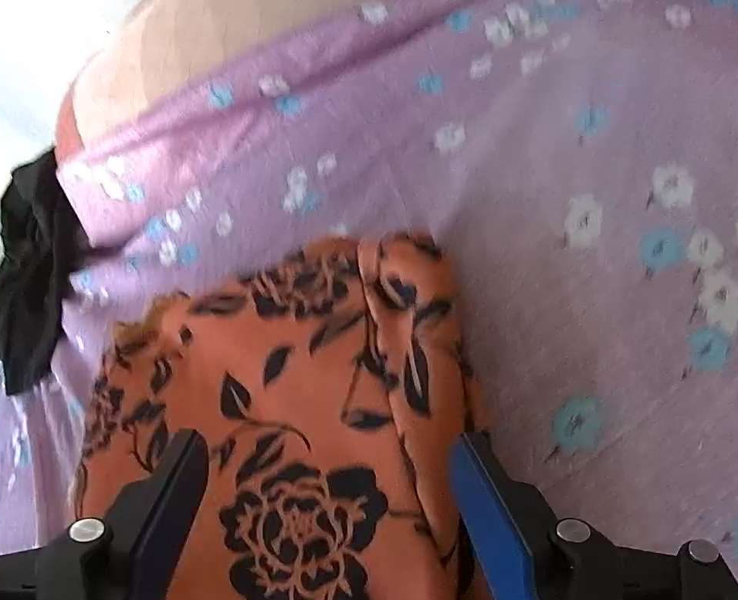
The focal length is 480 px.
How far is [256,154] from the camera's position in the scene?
420mm

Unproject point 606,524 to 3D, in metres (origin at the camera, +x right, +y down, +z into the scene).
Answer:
(0.084, 0.077, 0.137)

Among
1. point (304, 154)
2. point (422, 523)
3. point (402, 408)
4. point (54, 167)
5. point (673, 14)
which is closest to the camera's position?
point (422, 523)

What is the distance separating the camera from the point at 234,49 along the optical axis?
0.395m

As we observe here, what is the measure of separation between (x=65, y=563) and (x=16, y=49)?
0.872 meters

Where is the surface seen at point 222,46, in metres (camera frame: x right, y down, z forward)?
(-0.136, -0.247, 0.397)

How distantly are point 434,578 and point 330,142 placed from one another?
0.327 m

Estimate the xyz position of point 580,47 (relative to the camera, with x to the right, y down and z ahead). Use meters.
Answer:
(0.150, -0.172, 0.271)

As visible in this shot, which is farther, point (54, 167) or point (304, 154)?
point (54, 167)

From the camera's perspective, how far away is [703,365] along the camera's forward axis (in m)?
0.145

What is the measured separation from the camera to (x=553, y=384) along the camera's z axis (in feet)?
0.584

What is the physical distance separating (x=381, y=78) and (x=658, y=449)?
0.344 m

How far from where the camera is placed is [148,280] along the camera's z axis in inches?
16.35

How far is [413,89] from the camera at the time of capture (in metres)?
0.345

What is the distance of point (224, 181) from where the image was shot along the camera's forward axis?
1.391ft

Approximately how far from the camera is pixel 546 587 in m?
0.067

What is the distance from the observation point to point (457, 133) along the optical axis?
0.294 m

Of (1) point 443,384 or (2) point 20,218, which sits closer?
(1) point 443,384

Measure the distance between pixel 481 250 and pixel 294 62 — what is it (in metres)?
0.273

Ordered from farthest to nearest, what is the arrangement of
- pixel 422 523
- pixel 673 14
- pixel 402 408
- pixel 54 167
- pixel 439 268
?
pixel 54 167
pixel 673 14
pixel 439 268
pixel 402 408
pixel 422 523

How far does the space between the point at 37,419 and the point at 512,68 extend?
554 mm

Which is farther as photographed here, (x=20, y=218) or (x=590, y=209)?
(x=20, y=218)

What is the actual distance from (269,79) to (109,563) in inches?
16.49
